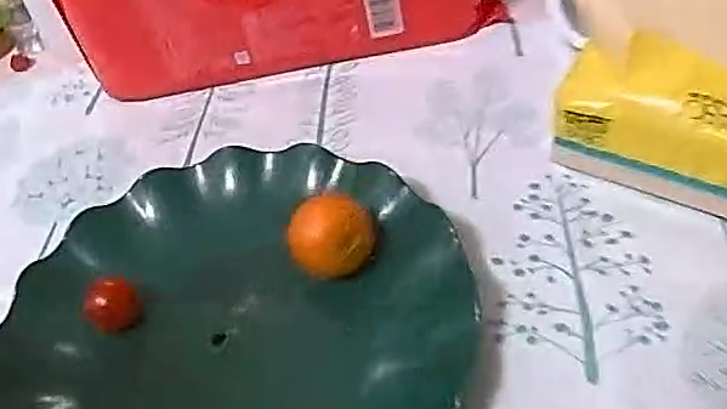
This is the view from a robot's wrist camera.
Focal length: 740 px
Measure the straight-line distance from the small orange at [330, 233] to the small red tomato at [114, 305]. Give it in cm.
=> Close to 11.3 centimeters.
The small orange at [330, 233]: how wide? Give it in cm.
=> My estimate is 4.2 centimeters.
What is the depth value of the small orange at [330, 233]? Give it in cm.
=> Roughly 34.3 centimeters from the viewpoint.
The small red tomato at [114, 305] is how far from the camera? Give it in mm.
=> Maybe 363 millimeters.
